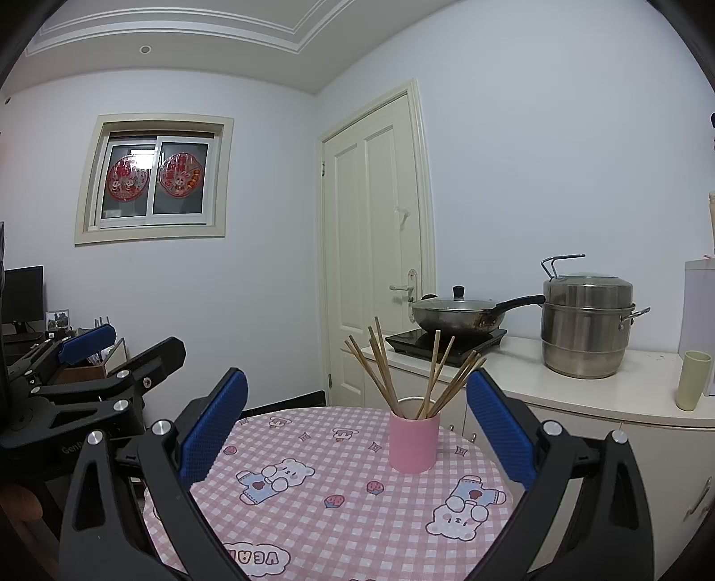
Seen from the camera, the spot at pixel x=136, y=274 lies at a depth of 123 cm.
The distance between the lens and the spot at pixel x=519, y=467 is 7 cm.
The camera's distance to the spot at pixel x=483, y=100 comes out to 89 cm.
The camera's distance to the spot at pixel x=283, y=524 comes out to 26 cm.
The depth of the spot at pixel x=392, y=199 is 137 cm.
